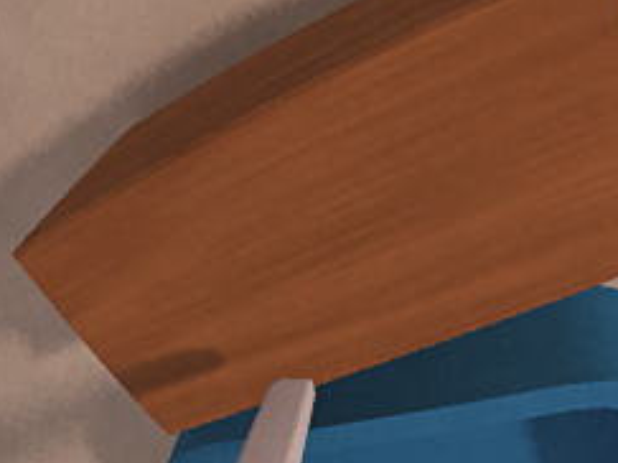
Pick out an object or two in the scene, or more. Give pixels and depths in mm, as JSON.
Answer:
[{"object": "block", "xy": [377, 181], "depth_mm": 95}]

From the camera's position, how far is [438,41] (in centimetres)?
8.4

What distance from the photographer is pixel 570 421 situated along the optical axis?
179mm

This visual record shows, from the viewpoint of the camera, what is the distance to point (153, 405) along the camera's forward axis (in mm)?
128

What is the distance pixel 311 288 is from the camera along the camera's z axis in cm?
10.7

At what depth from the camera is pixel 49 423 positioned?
22.6cm

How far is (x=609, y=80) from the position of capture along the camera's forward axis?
0.081 meters
